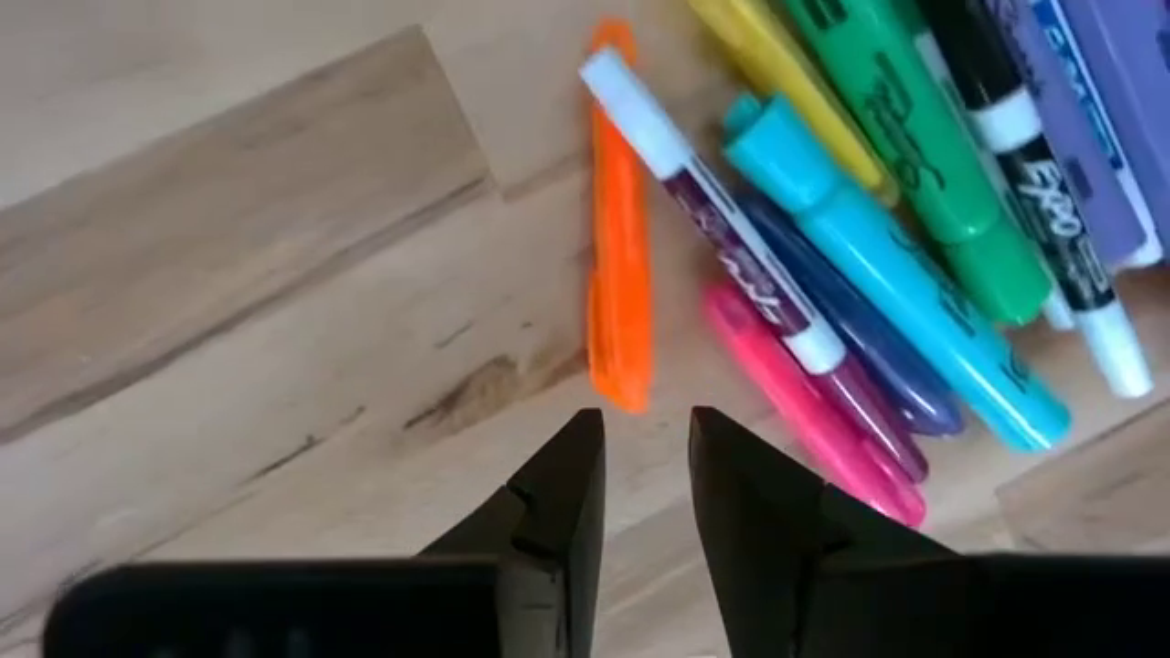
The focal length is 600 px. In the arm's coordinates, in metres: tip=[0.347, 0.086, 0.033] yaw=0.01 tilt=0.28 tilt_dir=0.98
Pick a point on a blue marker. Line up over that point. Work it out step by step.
Blue marker: at (774, 152)
Going straight down, the gripper lands at: (615, 388)
Offset right in the picture ≈ 0.035 m
Offset up in the picture ≈ 0.055 m
Picture right, in the arm's axes = (cos(yaw), sin(yaw)) = (cos(0.01), sin(0.01)) = (1.000, 0.010)
Picture up, in the arm's axes = (-sin(yaw), cos(yaw)) = (-0.010, 1.000)
Move = offset right × picture right + offset up × picture up = 0.035 × (1.000, 0.010) + 0.055 × (-0.010, 1.000) = (0.034, 0.055) m
Goal = tip + move = (0.347, 0.086) + (0.034, 0.055) = (0.381, 0.141) m
Distance to move = √(0.034² + 0.055²) = 0.065 m
Lined up before moving (within 0.02 m)? 0.065 ≥ 0.02, so no
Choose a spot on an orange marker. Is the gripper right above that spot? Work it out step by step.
Orange marker: at (618, 282)
Going straight down, the gripper lands at: (615, 388)
Offset right in the picture ≈ 0.001 m
Offset up in the picture ≈ 0.025 m
Picture right, in the arm's axes = (cos(yaw), sin(yaw)) = (cos(0.01), sin(0.01)) = (1.000, 0.010)
Picture up, in the arm's axes = (-sin(yaw), cos(yaw)) = (-0.010, 1.000)
Move = offset right × picture right + offset up × picture up = 0.001 × (1.000, 0.010) + 0.025 × (-0.010, 1.000) = (0.001, 0.025) m
Goal = tip + move = (0.347, 0.086) + (0.001, 0.025) = (0.348, 0.111) m
Distance to move = √(0.001² + 0.025²) = 0.025 m
Lined up (within 0.02 m)? 0.025 ≥ 0.02, so no
